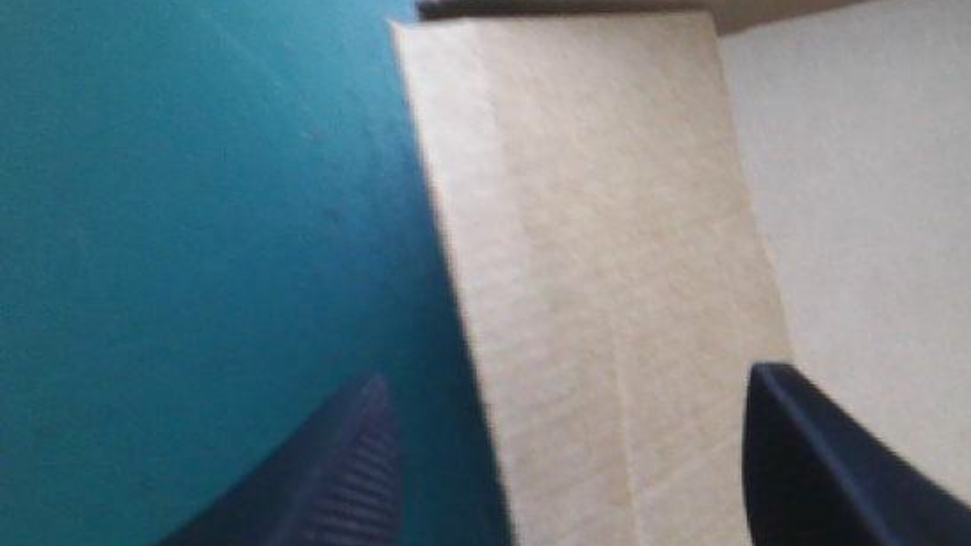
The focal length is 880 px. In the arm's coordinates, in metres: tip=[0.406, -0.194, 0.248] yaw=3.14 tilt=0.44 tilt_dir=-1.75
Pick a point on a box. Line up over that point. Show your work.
Box: pixel (831, 144)
Spot straight below the gripper: (526, 338)
Offset right in the picture ≈ 0.099 m
Offset up in the picture ≈ 0.059 m
Picture right, in the arm's axes = (cos(yaw), sin(yaw)) = (cos(3.14), sin(3.14)) = (-1.000, 0.002)
Picture up, in the arm's axes = (-sin(yaw), cos(yaw)) = (-0.002, -1.000)
Move = offset right × picture right + offset up × picture up = 0.099 × (-1.000, 0.002) + 0.059 × (-0.002, -1.000) = (-0.099, -0.059) m
Target = tip + move = (0.406, -0.194) + (-0.099, -0.059) = (0.307, -0.253) m
Distance to move = √((-0.099)² + (-0.059)²) = 0.115 m
Lined up before moving (within 0.02 m)? 0.115 ≥ 0.02, so no
